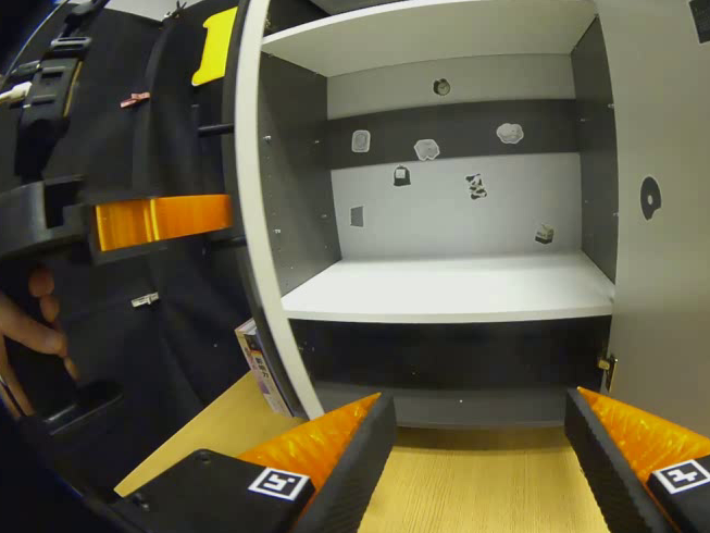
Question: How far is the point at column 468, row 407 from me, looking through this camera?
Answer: It's roughly 18.2 in from the lens.

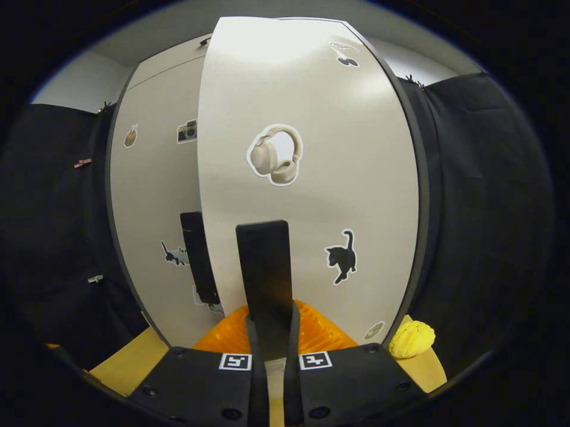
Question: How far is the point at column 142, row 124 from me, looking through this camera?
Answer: It's roughly 5.3 in from the lens.

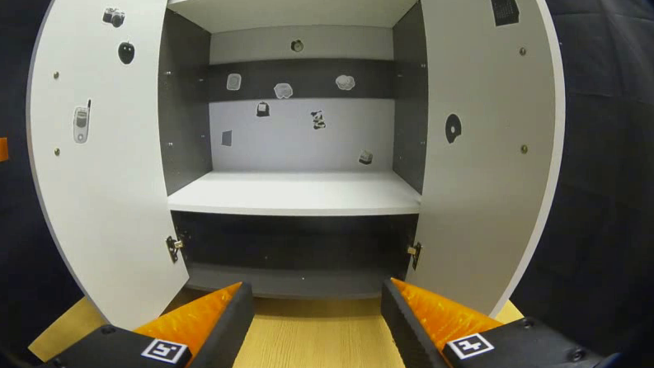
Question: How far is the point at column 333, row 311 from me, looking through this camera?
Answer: It's roughly 21.0 in from the lens.

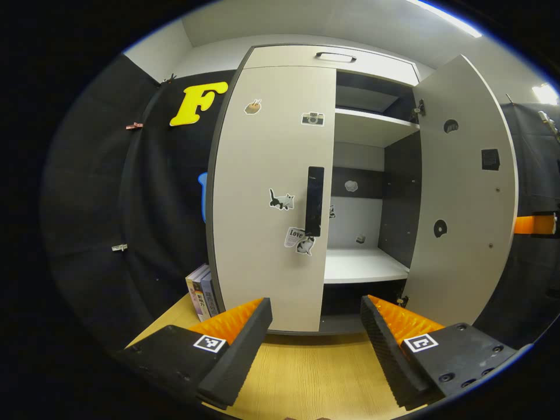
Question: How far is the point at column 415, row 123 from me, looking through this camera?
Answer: It's roughly 13.8 in from the lens.

